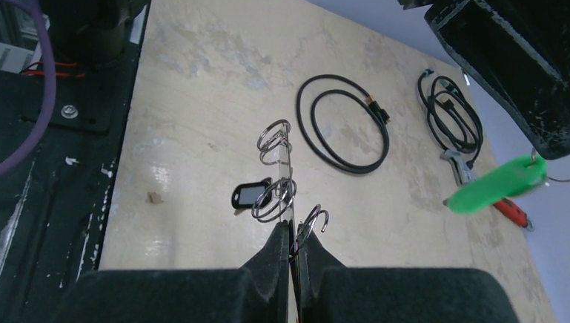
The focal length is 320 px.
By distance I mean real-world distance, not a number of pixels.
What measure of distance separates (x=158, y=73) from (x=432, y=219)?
44.5cm

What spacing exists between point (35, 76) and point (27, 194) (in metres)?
0.12

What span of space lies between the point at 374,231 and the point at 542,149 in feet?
1.03

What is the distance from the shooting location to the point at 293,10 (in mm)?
567

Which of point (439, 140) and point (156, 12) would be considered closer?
point (156, 12)

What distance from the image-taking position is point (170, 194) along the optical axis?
0.34 metres

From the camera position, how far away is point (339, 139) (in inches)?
18.87

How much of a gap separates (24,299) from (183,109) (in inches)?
8.92

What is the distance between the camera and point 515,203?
64.6 centimetres

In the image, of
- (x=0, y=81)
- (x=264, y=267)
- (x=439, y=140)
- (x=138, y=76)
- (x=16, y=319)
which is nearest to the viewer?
(x=264, y=267)

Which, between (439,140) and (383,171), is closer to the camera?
(383,171)

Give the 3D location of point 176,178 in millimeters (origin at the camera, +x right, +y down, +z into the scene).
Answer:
(-115, 18, 344)

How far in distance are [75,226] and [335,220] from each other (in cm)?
27.8

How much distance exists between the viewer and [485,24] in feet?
0.43

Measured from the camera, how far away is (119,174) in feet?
1.05

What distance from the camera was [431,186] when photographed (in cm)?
53.1

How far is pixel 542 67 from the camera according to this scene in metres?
0.12

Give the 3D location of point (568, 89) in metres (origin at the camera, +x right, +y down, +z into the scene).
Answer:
(0.111, -0.028, 0.120)

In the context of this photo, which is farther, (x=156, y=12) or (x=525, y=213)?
(x=525, y=213)

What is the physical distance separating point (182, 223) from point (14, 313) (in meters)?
0.14

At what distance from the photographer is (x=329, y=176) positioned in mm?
440

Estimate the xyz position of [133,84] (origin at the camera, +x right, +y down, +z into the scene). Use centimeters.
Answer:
(-17.0, -8.7, 36.9)

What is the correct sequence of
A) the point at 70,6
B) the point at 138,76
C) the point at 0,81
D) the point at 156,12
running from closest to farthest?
the point at 70,6 → the point at 0,81 → the point at 138,76 → the point at 156,12
